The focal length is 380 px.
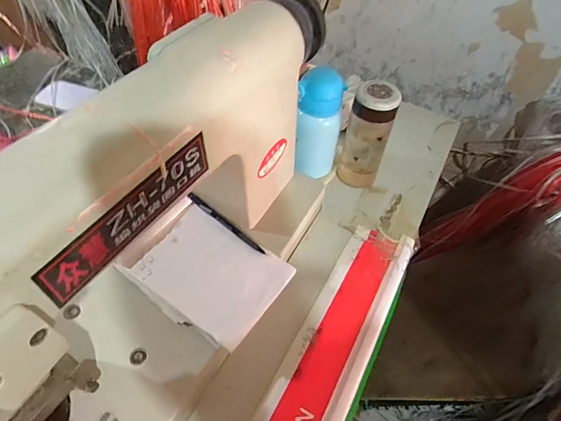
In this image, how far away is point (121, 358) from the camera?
0.405 metres

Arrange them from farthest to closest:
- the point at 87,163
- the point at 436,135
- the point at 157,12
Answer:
1. the point at 157,12
2. the point at 436,135
3. the point at 87,163

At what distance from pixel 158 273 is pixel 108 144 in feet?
0.765

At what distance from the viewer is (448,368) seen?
826 millimetres

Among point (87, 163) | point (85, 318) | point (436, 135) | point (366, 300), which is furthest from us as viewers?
point (436, 135)

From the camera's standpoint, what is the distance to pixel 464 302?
861mm

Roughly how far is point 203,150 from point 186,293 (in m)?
0.195

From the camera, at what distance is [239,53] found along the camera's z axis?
343mm

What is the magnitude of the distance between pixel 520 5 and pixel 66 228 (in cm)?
79.9

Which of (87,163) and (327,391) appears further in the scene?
(327,391)

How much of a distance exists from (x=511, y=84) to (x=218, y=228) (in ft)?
2.422

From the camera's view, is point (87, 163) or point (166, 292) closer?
point (87, 163)

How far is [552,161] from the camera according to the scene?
74.7 centimetres

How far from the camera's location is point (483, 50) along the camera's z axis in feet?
2.492

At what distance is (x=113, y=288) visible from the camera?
0.448m

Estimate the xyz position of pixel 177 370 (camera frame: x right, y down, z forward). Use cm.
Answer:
(-10.7, 16.6, 39.4)

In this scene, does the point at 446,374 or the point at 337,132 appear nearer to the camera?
the point at 337,132

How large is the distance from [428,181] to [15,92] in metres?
1.306

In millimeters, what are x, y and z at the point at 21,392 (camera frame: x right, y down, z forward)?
(-167, 117, 247)

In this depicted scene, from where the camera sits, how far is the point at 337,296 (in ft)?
1.651

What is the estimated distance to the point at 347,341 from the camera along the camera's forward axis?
0.465 metres

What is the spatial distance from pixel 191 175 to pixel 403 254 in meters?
0.350

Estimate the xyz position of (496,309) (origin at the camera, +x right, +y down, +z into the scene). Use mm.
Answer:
(449, 206, 781)
